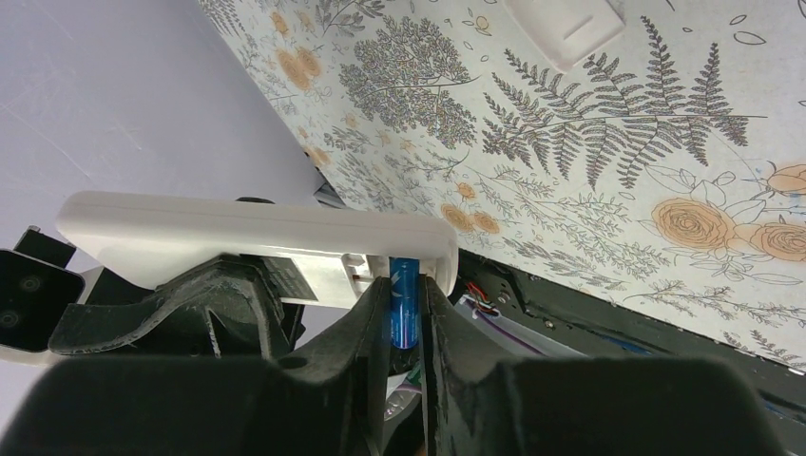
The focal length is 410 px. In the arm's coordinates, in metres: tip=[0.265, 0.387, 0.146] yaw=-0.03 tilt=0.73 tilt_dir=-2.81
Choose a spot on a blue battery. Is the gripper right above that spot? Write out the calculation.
Blue battery: at (404, 266)
Spot straight below the gripper: (593, 67)
Error right in the image ≈ 0.001 m
Error up in the image ≈ 0.020 m (measured in the arm's xy plane; from this camera angle, the point appears below the landing spot)
Image right, in the arm's axes = (cos(yaw), sin(yaw)) = (cos(-0.03), sin(-0.03)) = (1.000, -0.030)
Image up, in the arm's axes = (-sin(yaw), cos(yaw)) = (0.030, 1.000)
Move = error right × image right + error up × image up = 0.001 × (1.000, -0.030) + 0.020 × (0.030, 1.000) = (0.002, 0.020) m
New position = tip + move = (0.265, 0.387) + (0.002, 0.020) = (0.267, 0.407) m
Distance to move = √(0.002² + 0.020²) = 0.02010 m
Lined up (within 0.02 m)? 0.02010 ≥ 0.02, so no
